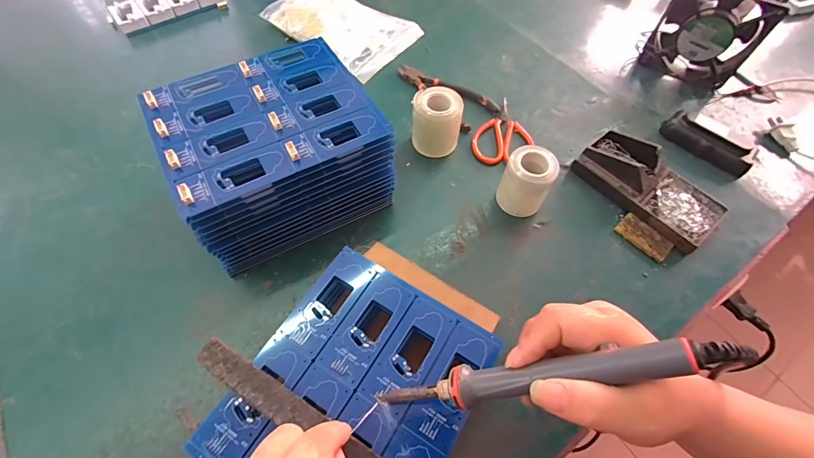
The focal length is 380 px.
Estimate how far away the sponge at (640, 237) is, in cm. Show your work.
Edges: (620, 219), (668, 255)
Real size: about 6.7 cm
Size in the image = sqrt((668 - 620)^2 + (255 - 219)^2) = 60 px
Distance = focal length * real size / size in the image = 380 * 6.7 / 60 = 42.4 cm
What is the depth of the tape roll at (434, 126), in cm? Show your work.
Edges: (437, 86), (437, 158)
Real size: about 8.8 cm
Size in the image = 158 - 86 = 72 px
Distance = focal length * real size / size in the image = 380 * 8.8 / 72 = 46.4 cm
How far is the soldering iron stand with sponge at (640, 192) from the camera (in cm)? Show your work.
Edges: (593, 142), (714, 230)
Real size: about 17.4 cm
Size in the image = sqrt((714 - 593)^2 + (230 - 142)^2) = 150 px
Distance = focal length * real size / size in the image = 380 * 17.4 / 150 = 44.1 cm
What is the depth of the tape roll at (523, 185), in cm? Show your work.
Edges: (543, 147), (509, 214)
Real size: about 8.4 cm
Size in the image = sqrt((543 - 509)^2 + (214 - 147)^2) = 75 px
Distance = focal length * real size / size in the image = 380 * 8.4 / 75 = 42.6 cm
